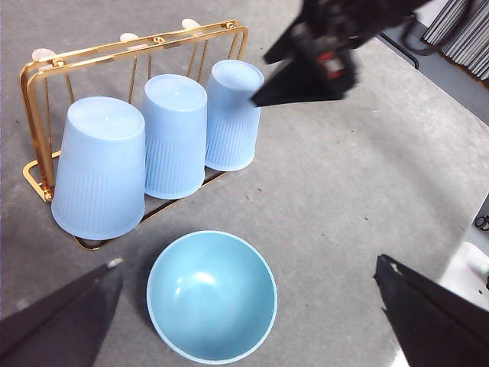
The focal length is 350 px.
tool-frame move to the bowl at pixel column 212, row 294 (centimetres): 4.0 left, then 16.2 down, then 19.1 forward
